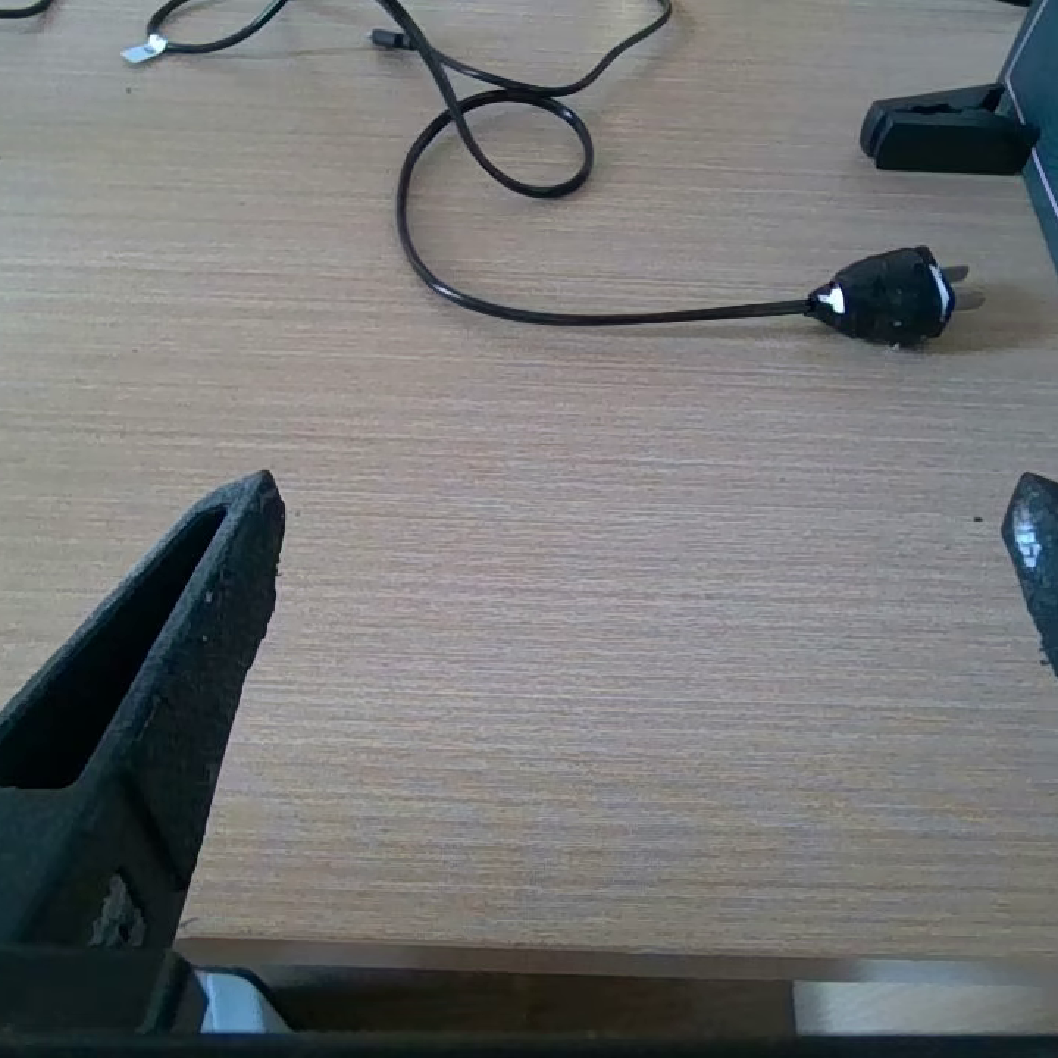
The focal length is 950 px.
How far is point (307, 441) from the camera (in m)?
0.319
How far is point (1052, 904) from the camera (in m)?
0.254
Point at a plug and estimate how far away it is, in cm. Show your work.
Position in the image: (891, 299)
Endpoints: (872, 256), (912, 345)
Size in pixels = sqrt((912 - 872)^2 + (345 - 256)^2) = 98 px
True size ≈ 3.6 cm
Depth = focal length * true size / size in pixels = 950 * 3.6 / 98 = 34.9 cm
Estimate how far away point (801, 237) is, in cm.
38.2
